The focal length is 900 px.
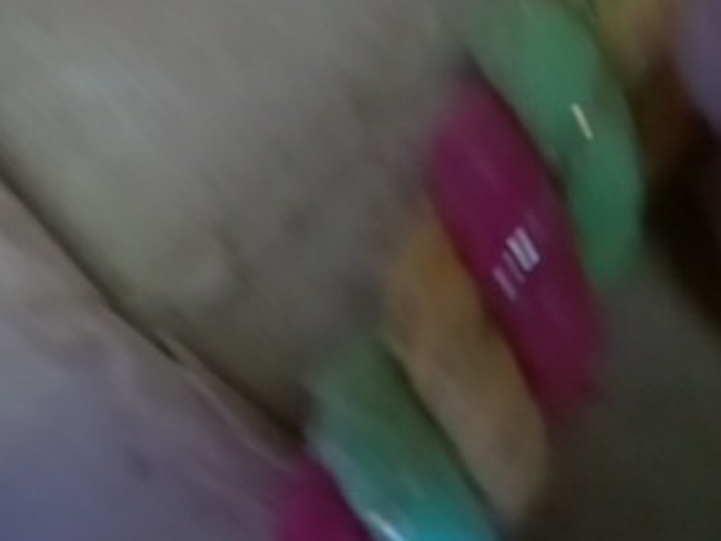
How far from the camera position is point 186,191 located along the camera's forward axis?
0.261 feet

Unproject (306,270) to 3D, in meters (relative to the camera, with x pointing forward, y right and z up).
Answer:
(0.081, -0.005, 0.000)

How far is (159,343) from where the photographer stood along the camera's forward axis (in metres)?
0.078

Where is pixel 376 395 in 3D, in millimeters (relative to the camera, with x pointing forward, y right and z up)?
(65, 1, -9)

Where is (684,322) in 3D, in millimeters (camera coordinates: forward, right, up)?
(88, 29, -5)

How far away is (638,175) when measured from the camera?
0.233ft

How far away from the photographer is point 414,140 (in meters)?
0.082

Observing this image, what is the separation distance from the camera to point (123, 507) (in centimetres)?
7.8

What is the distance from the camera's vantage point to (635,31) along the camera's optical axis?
0.228ft

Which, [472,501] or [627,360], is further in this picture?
[627,360]

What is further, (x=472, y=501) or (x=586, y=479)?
(x=586, y=479)

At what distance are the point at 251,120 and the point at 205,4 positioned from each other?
0.011 m

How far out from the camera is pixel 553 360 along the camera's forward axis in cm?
6.7

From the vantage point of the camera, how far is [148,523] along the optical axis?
78 millimetres

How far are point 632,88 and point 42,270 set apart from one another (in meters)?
0.048

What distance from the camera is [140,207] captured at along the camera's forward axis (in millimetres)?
79

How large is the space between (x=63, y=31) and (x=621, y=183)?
4.7 centimetres

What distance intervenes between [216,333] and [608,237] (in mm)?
32

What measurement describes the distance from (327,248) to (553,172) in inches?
0.82
